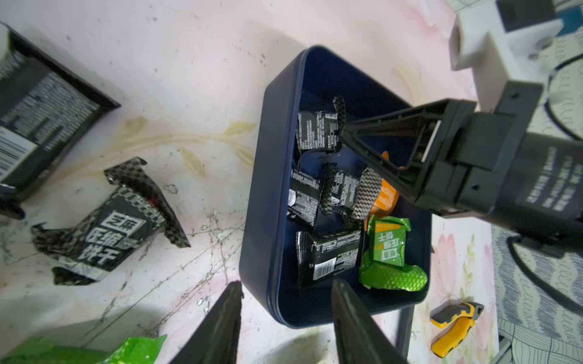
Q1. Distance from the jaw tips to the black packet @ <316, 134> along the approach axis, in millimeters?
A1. Approx. 116mm.

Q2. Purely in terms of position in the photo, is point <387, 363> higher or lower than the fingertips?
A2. In the photo, point <387, 363> appears lower than the fingertips.

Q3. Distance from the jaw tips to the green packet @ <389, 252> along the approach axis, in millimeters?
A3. Approx. 102mm.

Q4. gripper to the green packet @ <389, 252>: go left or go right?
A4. The answer is right.

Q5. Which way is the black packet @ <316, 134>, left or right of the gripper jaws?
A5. right

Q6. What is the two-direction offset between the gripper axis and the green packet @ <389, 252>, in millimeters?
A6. The gripper should go 112mm right and 82mm down.

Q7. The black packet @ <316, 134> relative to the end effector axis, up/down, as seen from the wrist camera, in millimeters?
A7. Estimate: 38mm up.

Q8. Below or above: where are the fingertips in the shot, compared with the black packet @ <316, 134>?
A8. In the shot, the fingertips are below the black packet @ <316, 134>.

